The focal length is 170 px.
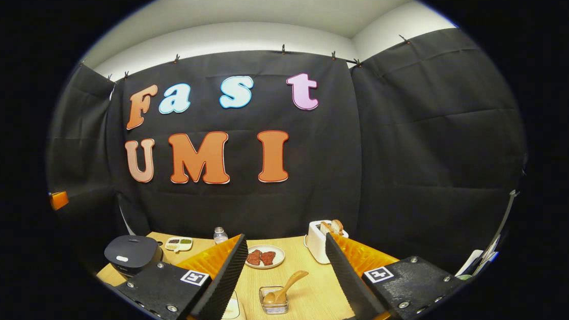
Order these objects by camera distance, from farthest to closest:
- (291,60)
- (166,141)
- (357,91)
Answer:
1. (357,91)
2. (291,60)
3. (166,141)

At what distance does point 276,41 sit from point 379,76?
0.804 metres

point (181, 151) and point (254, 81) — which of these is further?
point (254, 81)

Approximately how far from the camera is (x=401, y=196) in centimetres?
66.8

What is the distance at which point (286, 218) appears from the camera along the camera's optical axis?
0.903 metres

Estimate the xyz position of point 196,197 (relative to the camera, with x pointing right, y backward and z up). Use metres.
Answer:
(-0.502, -0.813, -0.244)

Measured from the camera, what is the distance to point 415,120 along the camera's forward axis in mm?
608

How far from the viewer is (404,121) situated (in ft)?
2.207

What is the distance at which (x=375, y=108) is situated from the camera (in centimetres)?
86.7

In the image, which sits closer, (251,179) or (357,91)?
(251,179)

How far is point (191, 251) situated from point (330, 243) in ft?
2.763

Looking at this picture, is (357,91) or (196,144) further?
(357,91)

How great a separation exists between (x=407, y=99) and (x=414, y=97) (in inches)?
1.87

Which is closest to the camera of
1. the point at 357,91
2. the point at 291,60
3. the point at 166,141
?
the point at 166,141

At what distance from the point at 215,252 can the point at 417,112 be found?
0.948 m

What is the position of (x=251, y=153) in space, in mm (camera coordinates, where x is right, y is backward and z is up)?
(-176, -868, 39)

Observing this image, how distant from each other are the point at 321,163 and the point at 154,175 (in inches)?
40.80

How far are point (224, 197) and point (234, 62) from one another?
37.69 inches

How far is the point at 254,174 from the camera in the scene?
0.871 metres

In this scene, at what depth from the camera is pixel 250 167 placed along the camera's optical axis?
0.867 m

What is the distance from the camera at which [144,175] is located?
0.750 meters

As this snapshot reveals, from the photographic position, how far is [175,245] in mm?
618

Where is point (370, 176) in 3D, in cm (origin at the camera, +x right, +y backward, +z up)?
(52.7, -90.2, -10.9)
